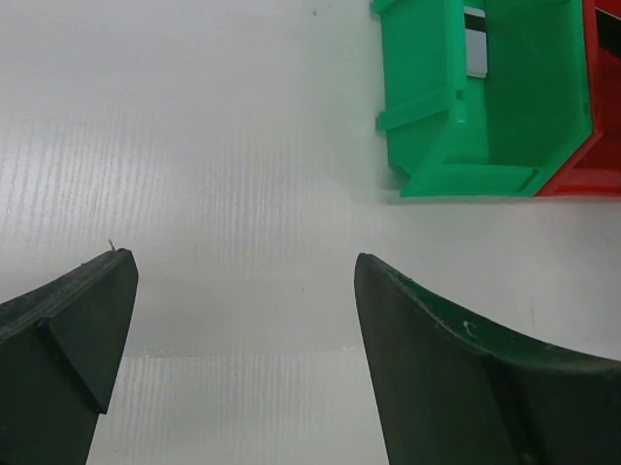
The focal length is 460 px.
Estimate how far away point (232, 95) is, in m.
0.297
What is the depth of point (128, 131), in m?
0.271
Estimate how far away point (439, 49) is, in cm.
27.6
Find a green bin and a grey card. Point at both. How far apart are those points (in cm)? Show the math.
Green bin: at (488, 146), depth ≈ 36.8 cm
Grey card: at (475, 40), depth ≈ 36.8 cm
Gap in the image plane ≈ 8.7 cm
Depth gap = 36.8 − 36.8 = 0.0 cm
Total distance = √(gap in the image plane² + depth gap²) = √(8.7² + 0.0²) = 8.7 cm
